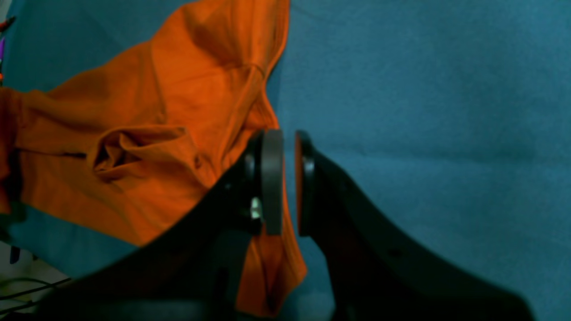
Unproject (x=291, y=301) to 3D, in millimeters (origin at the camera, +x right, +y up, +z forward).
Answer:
(4, -87, 151)

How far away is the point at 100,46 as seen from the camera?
10.23 inches

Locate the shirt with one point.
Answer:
(147, 133)

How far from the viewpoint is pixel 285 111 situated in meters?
0.169

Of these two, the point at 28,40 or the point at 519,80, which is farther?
the point at 28,40

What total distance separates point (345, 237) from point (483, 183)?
0.344ft

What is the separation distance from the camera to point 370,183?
147 millimetres

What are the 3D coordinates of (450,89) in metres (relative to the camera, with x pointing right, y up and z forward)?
(0.090, 0.039, 0.134)

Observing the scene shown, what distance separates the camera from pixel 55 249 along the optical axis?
0.263m

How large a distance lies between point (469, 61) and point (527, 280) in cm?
11.5

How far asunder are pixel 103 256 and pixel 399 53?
0.282m

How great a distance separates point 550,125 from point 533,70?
2.9 centimetres

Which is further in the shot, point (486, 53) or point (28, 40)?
point (28, 40)

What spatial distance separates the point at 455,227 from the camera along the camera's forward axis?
0.429ft

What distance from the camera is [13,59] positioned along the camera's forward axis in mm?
336

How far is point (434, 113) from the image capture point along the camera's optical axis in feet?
0.447

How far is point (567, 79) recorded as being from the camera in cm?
11.6
